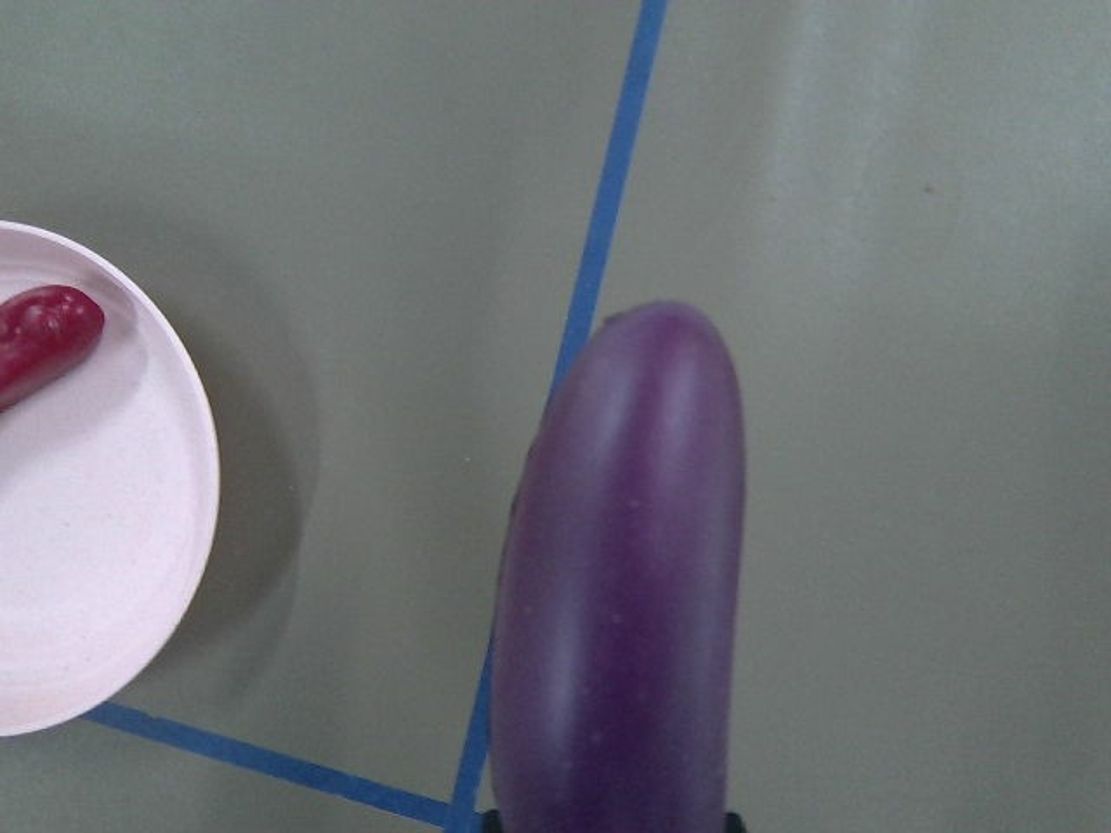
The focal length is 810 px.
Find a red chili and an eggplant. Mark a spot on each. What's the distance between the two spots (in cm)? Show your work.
Red chili: at (52, 325), depth ≈ 31.6 cm
Eggplant: at (611, 672), depth ≈ 14.1 cm
Offset in the image plane ≈ 22.3 cm
Depth offset = 31.6 - 14.1 = 17.5 cm
Straight-line distance = sqrt(offset in the image plane^2 + depth offset^2) = sqrt(22.3^2 + 17.5^2) = 28.3 cm
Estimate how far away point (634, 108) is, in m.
0.32
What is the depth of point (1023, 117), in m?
0.31
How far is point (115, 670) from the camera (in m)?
0.31
